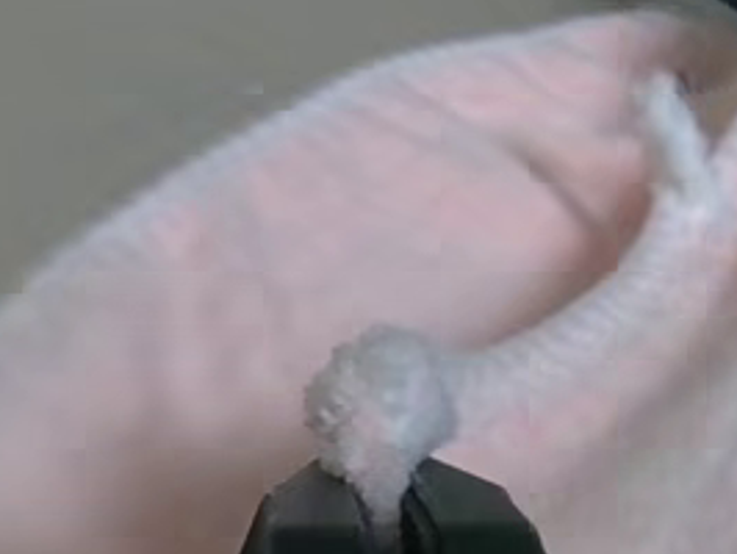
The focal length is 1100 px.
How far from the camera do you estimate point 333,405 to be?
9.2 centimetres

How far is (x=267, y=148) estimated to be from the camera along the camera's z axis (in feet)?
0.839

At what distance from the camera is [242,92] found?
0.946ft

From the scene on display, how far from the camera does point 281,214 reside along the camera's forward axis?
23.8cm

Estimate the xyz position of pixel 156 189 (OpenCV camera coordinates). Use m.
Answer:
(-0.046, -0.019, 0.239)

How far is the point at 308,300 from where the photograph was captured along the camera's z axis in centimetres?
21.7

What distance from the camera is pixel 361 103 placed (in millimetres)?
277

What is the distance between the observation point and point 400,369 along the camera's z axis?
95mm

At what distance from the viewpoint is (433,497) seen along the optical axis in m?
0.083

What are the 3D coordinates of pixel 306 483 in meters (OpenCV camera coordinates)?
(-0.005, 0.017, 0.087)

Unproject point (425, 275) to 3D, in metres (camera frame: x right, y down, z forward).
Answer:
(0.011, 0.000, 0.226)

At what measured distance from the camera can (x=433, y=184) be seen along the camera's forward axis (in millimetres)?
255
